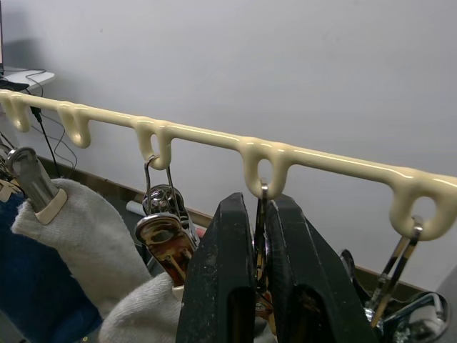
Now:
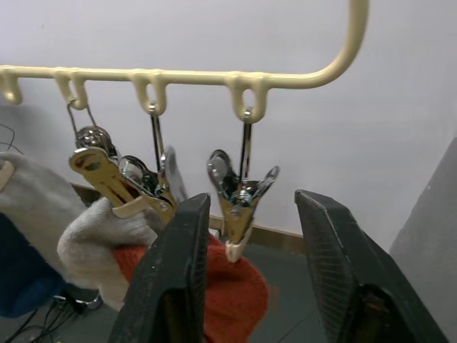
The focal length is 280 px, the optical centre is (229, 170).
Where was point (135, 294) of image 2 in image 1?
on the gripper
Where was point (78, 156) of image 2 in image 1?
moved
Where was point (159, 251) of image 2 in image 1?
on the gripper
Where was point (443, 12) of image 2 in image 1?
out of view
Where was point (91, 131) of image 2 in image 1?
moved
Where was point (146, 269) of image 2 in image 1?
on the gripper
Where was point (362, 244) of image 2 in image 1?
on the gripper
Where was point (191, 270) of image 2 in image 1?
on the gripper
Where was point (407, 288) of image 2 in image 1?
on the gripper
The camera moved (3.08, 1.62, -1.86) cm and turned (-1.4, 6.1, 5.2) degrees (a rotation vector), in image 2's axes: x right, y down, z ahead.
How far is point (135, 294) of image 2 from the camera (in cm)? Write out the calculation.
In image 1: it moves with the camera, so can't triangulate
Depth by eye ≈ 6.1 cm
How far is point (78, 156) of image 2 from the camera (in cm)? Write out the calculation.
In image 1: it moved, so can't triangulate
Depth by eye ≈ 13.2 cm
